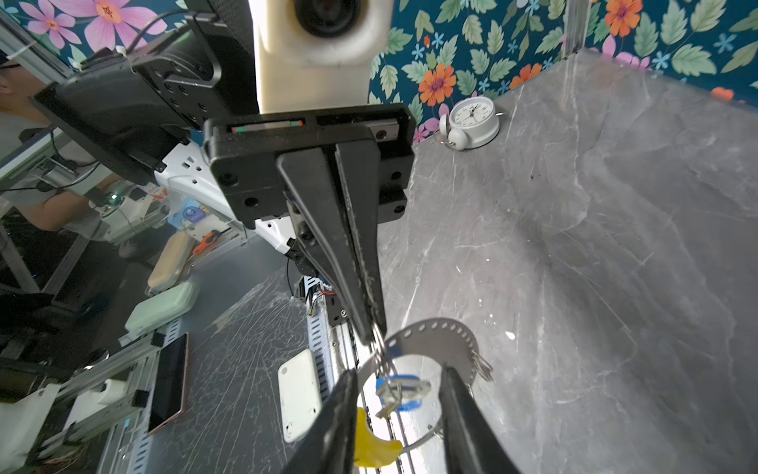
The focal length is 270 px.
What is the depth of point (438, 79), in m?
0.690
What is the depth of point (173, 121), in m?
0.211
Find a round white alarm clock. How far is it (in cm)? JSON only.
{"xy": [469, 127], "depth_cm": 58.9}
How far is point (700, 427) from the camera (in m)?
0.274
